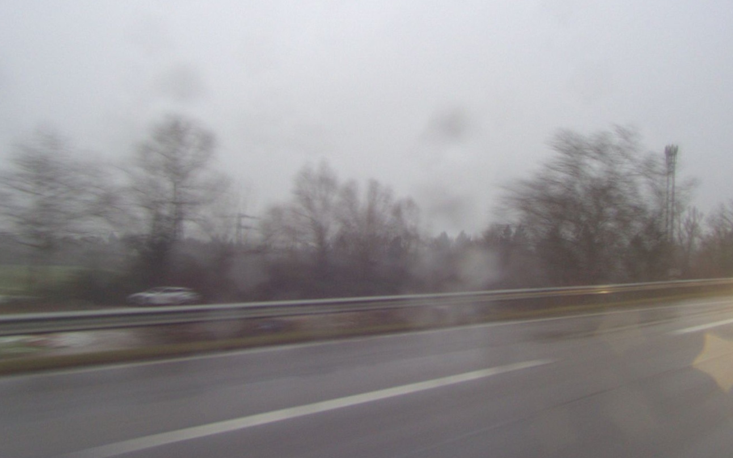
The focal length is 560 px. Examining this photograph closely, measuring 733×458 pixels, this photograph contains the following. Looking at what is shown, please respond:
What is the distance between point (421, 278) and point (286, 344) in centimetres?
6655

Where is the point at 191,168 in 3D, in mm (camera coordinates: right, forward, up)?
(-16157, 51541, 5373)

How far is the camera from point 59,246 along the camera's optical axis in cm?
4083

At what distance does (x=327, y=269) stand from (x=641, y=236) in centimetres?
3849

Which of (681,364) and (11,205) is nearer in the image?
(681,364)

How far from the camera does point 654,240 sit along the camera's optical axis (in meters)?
32.5

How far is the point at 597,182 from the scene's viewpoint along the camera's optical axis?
28378mm

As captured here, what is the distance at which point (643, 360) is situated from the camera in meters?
8.67

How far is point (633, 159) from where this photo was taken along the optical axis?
92.7 ft

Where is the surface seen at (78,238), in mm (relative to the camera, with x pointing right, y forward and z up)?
(-20667, 39537, -644)

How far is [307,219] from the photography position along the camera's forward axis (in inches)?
2608

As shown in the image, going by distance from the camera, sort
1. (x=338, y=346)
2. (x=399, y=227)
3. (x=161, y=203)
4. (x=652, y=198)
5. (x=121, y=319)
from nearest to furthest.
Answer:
1. (x=121, y=319)
2. (x=338, y=346)
3. (x=652, y=198)
4. (x=161, y=203)
5. (x=399, y=227)

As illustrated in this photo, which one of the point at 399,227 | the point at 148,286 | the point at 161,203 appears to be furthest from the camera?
the point at 399,227

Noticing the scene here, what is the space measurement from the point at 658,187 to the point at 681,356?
91.7 ft

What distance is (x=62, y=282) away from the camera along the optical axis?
43979 mm

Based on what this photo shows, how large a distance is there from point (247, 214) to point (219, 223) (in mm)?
2851

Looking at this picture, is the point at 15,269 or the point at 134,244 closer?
the point at 15,269

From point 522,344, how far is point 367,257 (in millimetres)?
59363

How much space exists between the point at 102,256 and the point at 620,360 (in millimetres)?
48052

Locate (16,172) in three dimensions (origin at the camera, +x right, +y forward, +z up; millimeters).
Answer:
(-24800, 39193, 3836)

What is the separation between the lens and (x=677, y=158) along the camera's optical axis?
31.9 metres

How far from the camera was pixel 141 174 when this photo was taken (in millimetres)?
53195
